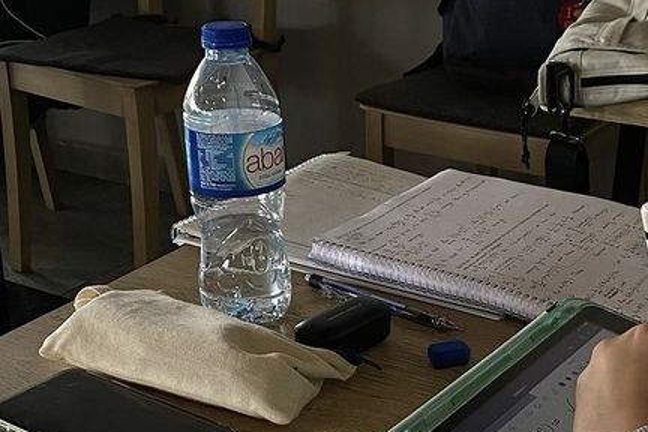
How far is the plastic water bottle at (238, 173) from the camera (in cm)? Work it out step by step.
Edge pixels: (225, 20), (248, 321)
True span parallel to the image plane ≈ 27.2 cm
Span in the image = √((248 − 225)² + (321 − 20)²) = 302 px
Focal length ≈ 1320 px
Distance from the camera = focal length × true span ÷ span in the image = 1320 × 27.2 ÷ 302 = 118.9 cm
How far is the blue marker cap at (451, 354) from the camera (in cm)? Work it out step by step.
Edge pixels: (427, 358), (470, 351)
True span parallel to the image plane ≈ 3.4 cm
Span in the image = √((470 − 427)² + (358 − 351)²) = 44 px
Distance from the camera = focal length × true span ÷ span in the image = 1320 × 3.4 ÷ 44 = 102.0 cm
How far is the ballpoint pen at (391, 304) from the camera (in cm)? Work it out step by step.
Edge pixels: (304, 276), (457, 330)
True span parallel to the image plane ≈ 14.0 cm
Span in the image = √((457 − 304)² + (330 − 276)²) = 162 px
Distance from the camera = focal length × true span ÷ span in the image = 1320 × 14.0 ÷ 162 = 114.1 cm
